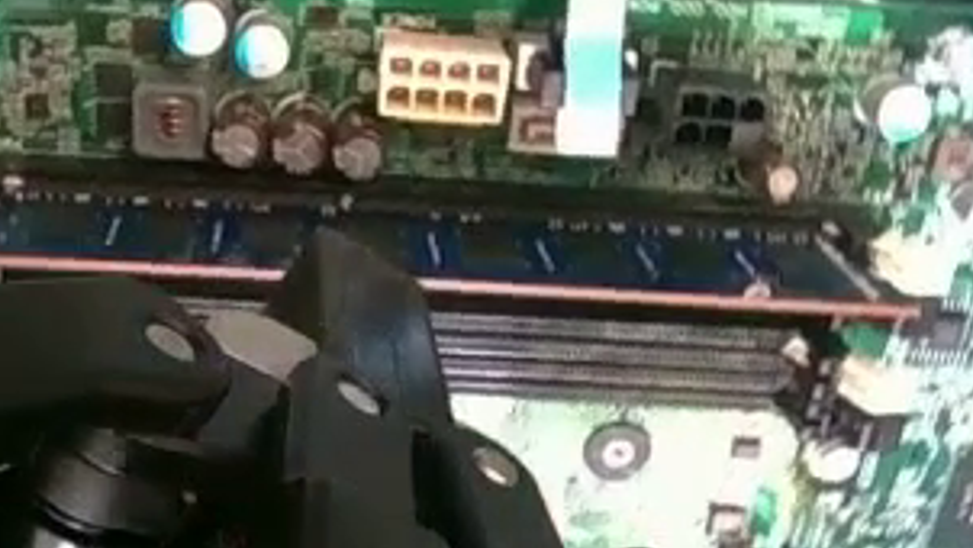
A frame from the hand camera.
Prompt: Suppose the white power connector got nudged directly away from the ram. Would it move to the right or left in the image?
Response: left

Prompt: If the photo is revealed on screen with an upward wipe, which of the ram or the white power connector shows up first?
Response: the ram

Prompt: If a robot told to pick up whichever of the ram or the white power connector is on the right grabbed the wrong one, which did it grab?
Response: the white power connector

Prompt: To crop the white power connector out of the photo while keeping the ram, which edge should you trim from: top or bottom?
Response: top

